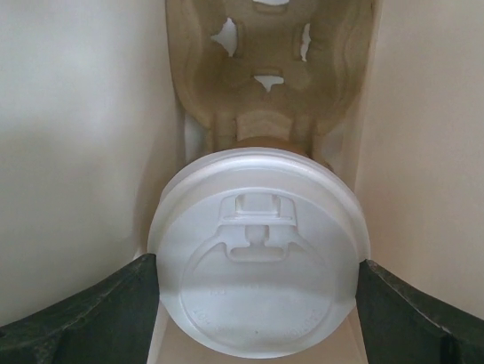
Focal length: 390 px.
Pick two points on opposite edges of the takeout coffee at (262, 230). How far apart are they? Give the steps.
Actual size ≈ 8.3 cm
Endpoints: (230, 354), (283, 150)
Size in pixels = √((283 - 230)² + (354 - 150)²) = 211 px
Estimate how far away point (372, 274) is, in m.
0.12
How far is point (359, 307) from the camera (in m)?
0.14
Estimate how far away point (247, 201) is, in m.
0.13
